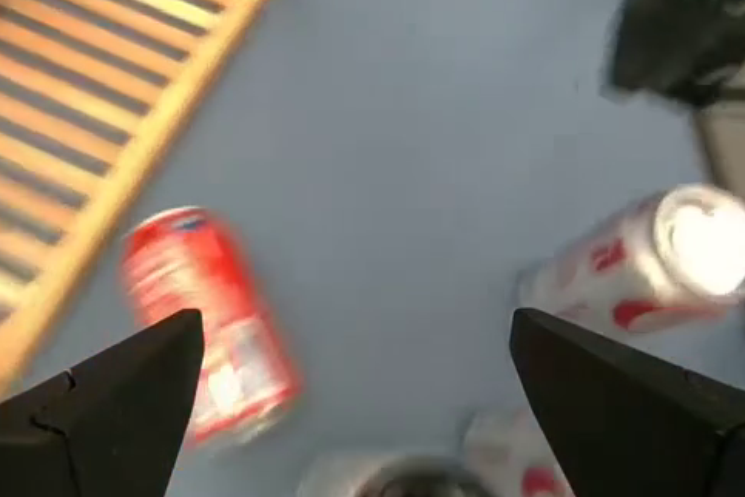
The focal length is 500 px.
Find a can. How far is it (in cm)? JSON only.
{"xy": [668, 264], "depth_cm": 23.4}
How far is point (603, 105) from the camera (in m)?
0.426
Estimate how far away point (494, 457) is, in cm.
26.8
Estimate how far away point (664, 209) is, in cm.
24.6
